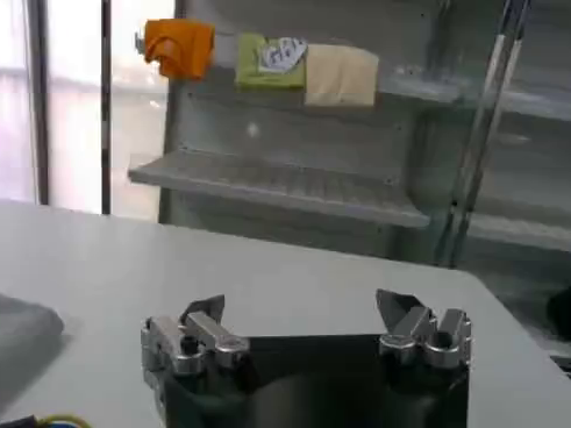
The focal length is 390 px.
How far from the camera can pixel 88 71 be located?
5.569 feet

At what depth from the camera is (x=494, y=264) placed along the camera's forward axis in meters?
1.46

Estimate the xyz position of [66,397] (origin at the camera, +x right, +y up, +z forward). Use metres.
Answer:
(-0.160, -0.134, 0.280)

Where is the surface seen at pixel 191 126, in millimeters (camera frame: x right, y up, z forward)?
(-357, 332, 1476)

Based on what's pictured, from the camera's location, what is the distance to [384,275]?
1.831 ft

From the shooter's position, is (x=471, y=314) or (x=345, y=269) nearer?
(x=471, y=314)

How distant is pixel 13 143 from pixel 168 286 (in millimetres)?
1863

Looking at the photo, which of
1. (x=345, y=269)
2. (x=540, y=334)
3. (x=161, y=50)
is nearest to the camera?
(x=345, y=269)

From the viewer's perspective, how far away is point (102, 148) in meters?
1.03

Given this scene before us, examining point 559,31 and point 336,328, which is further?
point 559,31

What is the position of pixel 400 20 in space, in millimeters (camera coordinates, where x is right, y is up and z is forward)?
(405, 679, 1349)

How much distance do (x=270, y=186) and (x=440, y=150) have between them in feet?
1.75

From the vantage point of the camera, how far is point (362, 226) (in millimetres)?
1494

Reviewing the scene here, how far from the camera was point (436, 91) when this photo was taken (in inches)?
41.59

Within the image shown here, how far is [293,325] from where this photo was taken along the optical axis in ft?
1.33

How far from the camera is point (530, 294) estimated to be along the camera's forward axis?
1454 millimetres

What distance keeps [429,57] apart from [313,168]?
0.57m

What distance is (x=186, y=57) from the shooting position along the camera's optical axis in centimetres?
104.4

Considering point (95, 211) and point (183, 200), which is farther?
point (95, 211)

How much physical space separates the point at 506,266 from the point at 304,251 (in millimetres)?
1206

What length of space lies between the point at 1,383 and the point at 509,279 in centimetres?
161.7

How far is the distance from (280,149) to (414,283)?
3.317 feet

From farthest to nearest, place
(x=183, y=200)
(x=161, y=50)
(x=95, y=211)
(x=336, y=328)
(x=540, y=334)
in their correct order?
1. (x=95, y=211)
2. (x=183, y=200)
3. (x=540, y=334)
4. (x=161, y=50)
5. (x=336, y=328)
